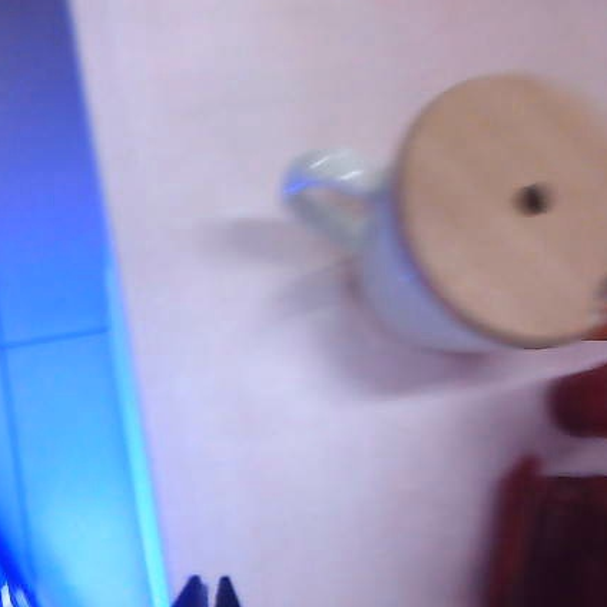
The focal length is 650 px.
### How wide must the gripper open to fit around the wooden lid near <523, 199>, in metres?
roughly 0.091m

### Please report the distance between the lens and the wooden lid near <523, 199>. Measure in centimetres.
roughly 23.6cm

